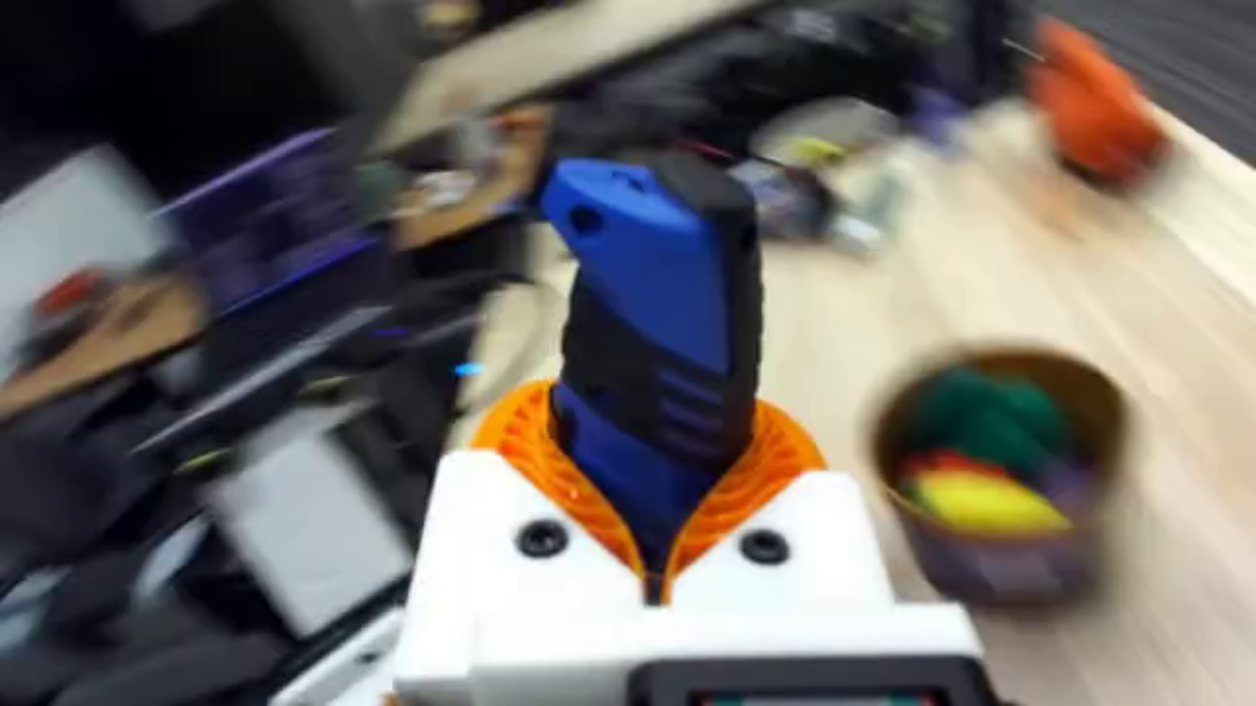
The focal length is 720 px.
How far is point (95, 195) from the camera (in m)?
2.350
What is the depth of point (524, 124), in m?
1.818
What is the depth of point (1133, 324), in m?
0.533
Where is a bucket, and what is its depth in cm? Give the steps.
Pixel: (984, 567)
Endpoints: (999, 348), (999, 603)
Size in pixels = 603 − 348 = 255 px
Real size ≈ 14.8 cm
Distance = focal length × real size / size in pixels = 720 × 14.8 / 255 = 41.8 cm
